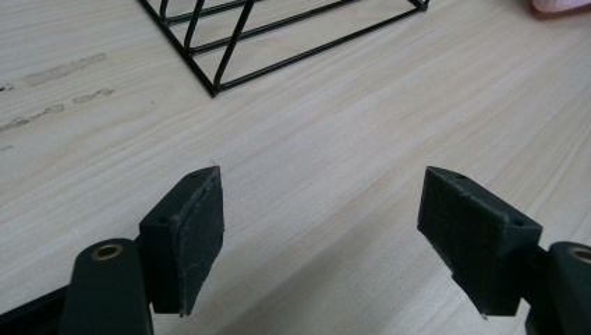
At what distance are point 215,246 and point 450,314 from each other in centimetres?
10.6

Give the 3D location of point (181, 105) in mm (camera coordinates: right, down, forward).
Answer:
(-61, -33, 161)

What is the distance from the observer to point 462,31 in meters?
0.238

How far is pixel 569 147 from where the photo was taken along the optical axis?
0.628ft

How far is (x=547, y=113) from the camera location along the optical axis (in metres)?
0.204

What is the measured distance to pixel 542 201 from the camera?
0.547 feet

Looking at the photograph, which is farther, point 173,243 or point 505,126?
point 505,126

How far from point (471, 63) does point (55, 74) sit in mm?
263

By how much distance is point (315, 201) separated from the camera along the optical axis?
145 mm

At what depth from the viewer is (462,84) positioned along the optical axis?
8.09 inches

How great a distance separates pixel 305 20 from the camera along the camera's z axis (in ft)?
0.698

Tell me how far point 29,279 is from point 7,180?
4.6 centimetres

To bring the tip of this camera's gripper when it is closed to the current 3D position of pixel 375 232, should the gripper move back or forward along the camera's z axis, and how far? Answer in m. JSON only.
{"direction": "forward", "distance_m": 0.029}

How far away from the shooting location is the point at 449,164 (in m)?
0.169

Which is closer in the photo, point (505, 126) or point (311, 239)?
point (311, 239)

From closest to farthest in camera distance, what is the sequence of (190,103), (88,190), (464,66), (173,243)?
1. (173,243)
2. (88,190)
3. (190,103)
4. (464,66)

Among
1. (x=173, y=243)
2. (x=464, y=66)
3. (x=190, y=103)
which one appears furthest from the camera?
(x=464, y=66)

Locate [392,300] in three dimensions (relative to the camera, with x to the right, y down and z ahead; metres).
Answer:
(0.041, 0.056, 0.128)

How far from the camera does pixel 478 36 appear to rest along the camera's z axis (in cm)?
23.8

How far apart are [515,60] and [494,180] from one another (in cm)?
12.1

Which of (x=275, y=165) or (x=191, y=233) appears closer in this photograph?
(x=191, y=233)

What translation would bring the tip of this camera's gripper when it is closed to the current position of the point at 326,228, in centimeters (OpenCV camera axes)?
(0.5, 2.0, 2.6)

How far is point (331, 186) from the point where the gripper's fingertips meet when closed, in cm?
3.8

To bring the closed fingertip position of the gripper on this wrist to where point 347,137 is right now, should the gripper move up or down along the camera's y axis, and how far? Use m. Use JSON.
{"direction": "up", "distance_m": 0.024}

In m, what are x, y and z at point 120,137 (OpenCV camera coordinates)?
(-0.085, -0.015, 0.146)

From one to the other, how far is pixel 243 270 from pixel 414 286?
75 millimetres

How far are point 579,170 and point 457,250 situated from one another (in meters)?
0.164
